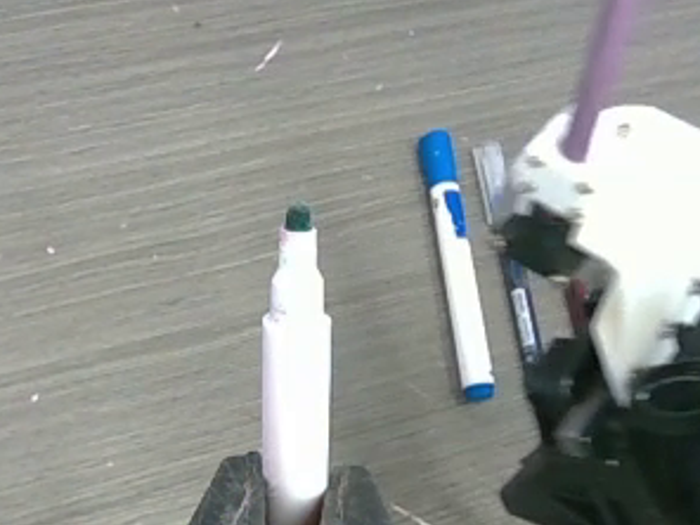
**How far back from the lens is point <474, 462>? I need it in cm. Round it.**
Roughly 43 cm from the viewpoint.

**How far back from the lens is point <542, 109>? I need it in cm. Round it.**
Roughly 53 cm from the viewpoint.

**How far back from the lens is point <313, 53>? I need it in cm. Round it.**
Roughly 51 cm from the viewpoint.

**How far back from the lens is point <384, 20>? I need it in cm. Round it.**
Roughly 53 cm from the viewpoint.

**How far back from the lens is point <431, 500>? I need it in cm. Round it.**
Roughly 42 cm from the viewpoint.

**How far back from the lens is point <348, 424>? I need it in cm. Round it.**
Roughly 43 cm from the viewpoint.

